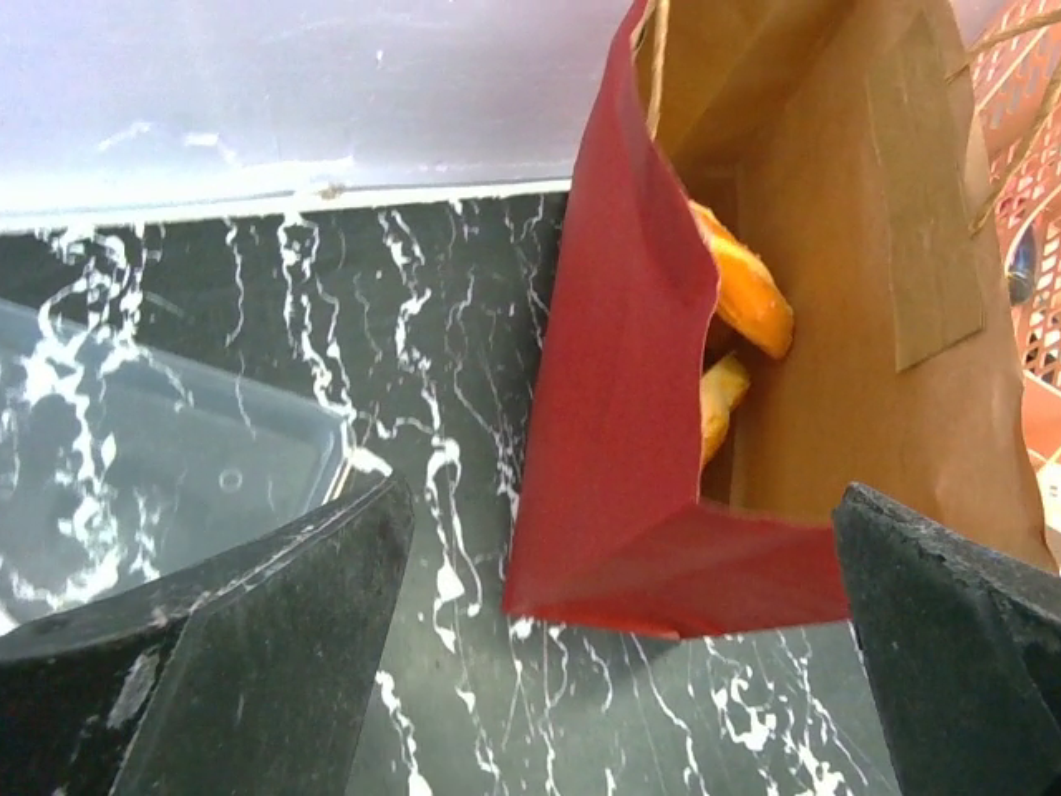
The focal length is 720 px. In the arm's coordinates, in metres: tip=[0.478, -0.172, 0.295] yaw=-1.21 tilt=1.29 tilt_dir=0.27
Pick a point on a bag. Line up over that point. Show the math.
Bag: pixel (617, 417)
Going straight down, the gripper lands at: (474, 629)
Error right in the image ~ 0.023 m
Error up in the image ~ 0.052 m
Image right, in the arm's axes = (cos(yaw), sin(yaw)) = (cos(-1.21), sin(-1.21)) = (0.353, -0.936)
Image up, in the arm's axes = (-sin(yaw), cos(yaw)) = (0.936, 0.353)
Move = error right * image right + error up * image up = 0.023 * (0.353, -0.936) + 0.052 * (0.936, 0.353) = (0.057, -0.003) m
New position = tip + move = (0.478, -0.172) + (0.057, -0.003) = (0.535, -0.175) m
Length of the move = sqrt(0.057**2 + (-0.003)**2) = 0.057 m
Lined up before the move (within 0.02 m)? 0.057 >= 0.02, so no
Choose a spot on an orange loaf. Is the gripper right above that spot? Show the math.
Orange loaf: pixel (748, 296)
Going straight down, the gripper lands at: (474, 629)
Error right in the image ~ 0.112 m
Error up in the image ~ 0.156 m
Image right, in the arm's axes = (cos(yaw), sin(yaw)) = (cos(-1.21), sin(-1.21)) = (0.353, -0.936)
Image up, in the arm's axes = (-sin(yaw), cos(yaw)) = (0.936, 0.353)
Move = error right * image right + error up * image up = 0.112 * (0.353, -0.936) + 0.156 * (0.936, 0.353) = (0.186, -0.050) m
New position = tip + move = (0.478, -0.172) + (0.186, -0.050) = (0.664, -0.222) m
Length of the move = sqrt(0.186**2 + (-0.050)**2) = 0.193 m
Lined up (within 0.02 m)? 0.193 >= 0.02, so no
